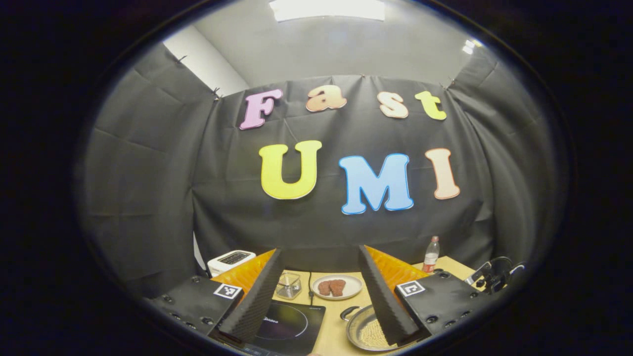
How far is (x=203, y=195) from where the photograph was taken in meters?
0.835

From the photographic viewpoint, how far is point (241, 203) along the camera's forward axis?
0.807 meters

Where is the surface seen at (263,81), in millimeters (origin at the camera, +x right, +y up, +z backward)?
(-853, 1786, -1972)

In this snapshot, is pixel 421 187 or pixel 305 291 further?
pixel 421 187

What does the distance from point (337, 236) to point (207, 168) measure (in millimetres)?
911

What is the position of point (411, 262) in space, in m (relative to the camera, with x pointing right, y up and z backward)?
(0.513, -0.507, -0.635)

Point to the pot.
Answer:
(363, 332)

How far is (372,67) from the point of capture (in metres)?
1.605

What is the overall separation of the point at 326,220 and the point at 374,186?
30.2cm

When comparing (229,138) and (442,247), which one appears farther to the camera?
(229,138)

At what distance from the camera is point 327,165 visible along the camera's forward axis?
2.610 feet

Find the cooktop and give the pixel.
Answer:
(292, 324)

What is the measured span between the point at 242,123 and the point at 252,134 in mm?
160

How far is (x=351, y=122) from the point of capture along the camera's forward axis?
82.5cm

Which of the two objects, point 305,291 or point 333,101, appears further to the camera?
point 333,101

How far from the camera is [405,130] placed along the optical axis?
30.39 inches

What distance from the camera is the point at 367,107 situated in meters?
0.833

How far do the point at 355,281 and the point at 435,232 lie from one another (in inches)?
20.50

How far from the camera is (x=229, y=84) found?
1509 millimetres
